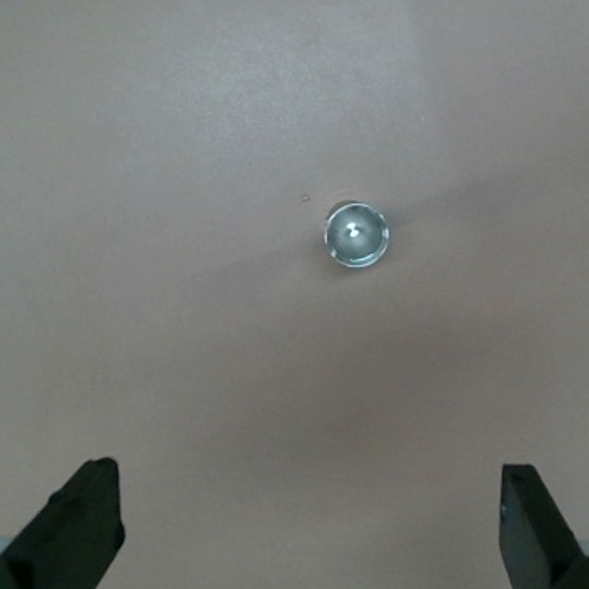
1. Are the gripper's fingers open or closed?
The gripper's fingers are open, with a wide gap between them.
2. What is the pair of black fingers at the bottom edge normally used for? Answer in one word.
gripping
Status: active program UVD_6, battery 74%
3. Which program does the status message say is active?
UVD_6
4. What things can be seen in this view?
a small round shiny metal object, a plain surface, two black gripper fingers
